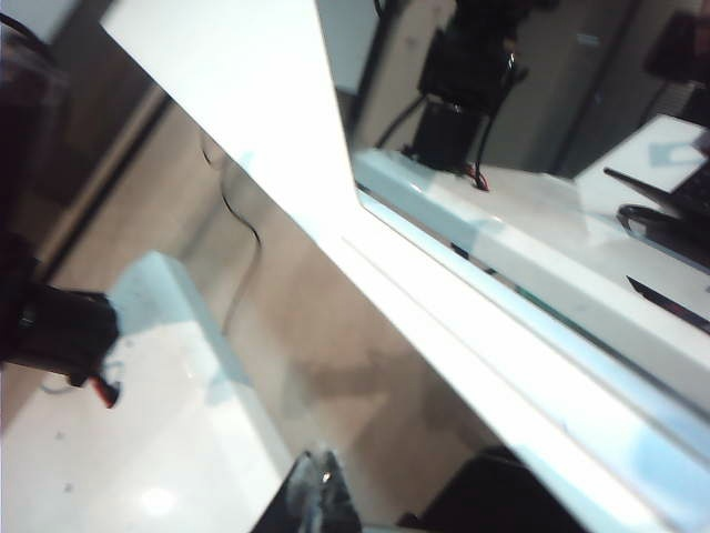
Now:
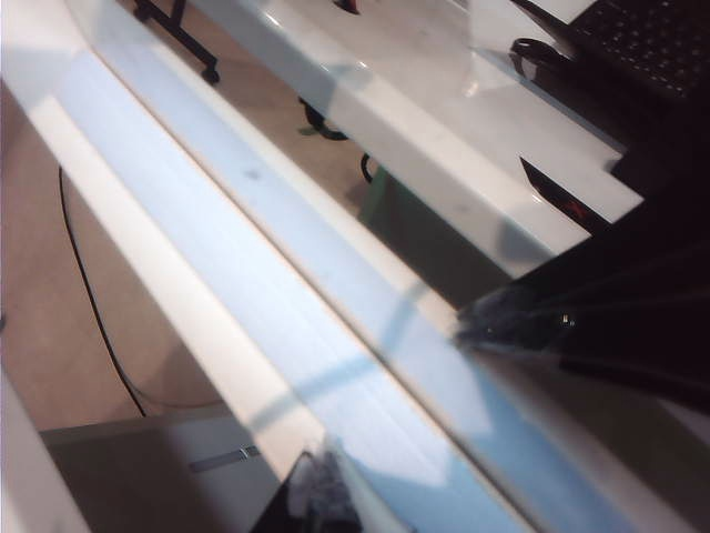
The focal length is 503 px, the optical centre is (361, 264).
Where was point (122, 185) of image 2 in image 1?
[381, 270]
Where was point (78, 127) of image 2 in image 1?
[353, 245]
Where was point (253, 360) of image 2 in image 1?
[464, 348]
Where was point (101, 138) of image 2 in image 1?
[366, 249]
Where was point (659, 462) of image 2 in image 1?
out of view
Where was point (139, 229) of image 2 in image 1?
[392, 290]
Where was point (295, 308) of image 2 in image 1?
[486, 321]
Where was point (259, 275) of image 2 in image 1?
[463, 307]
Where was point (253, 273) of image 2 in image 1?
[460, 307]
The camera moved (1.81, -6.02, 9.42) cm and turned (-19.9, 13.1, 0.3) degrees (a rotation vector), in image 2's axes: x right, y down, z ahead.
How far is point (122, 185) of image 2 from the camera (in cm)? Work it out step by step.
Match in image 1: (381, 270)
Lens distortion: small
Without the rotation = (381, 270) rotated by (19.9, -13.1, -0.3) degrees = (261, 86)
Disparity in x = 261 − 122 = 139 px
Pixels from centre = 261 − 361 = -100 px
Depth = (focal length × move right − pixels from centre × move ahead) ÷ disparity = (503 × 1.81 − (-100) × 9.42) ÷ 139 = (910.43 − (-942)) ÷ 139 = 1852.43 ÷ 139 = 13.3 cm
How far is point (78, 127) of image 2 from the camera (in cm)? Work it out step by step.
Match in image 1: (353, 245)
Lens distortion: small
Without the rotation = (353, 245) rotated by (19.9, -13.1, -0.3) degrees = (228, 56)
Disparity in x = 228 − 78 = 150 px
Pixels from centre = 228 − 361 = -133 px
Depth = (focal length × move right − pixels from centre × move ahead) ÷ disparity = (503 × 1.81 − (-133) × 9.42) ÷ 150 = (910.43 − (-1252.86)) ÷ 150 = 2163.29 ÷ 150 = 14.4 cm
